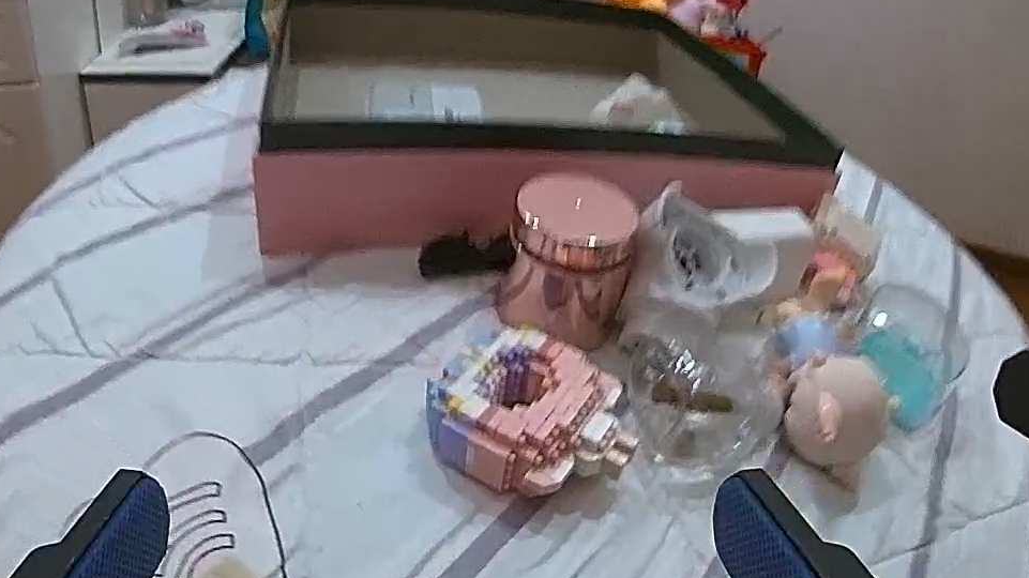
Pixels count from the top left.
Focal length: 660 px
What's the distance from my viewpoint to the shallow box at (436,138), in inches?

9.9 inches

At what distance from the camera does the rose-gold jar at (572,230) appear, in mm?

216 millimetres

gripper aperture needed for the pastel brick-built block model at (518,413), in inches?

2.4 inches

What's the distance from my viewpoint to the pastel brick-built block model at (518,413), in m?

0.182 metres

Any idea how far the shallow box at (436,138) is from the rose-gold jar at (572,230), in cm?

6.9 centimetres

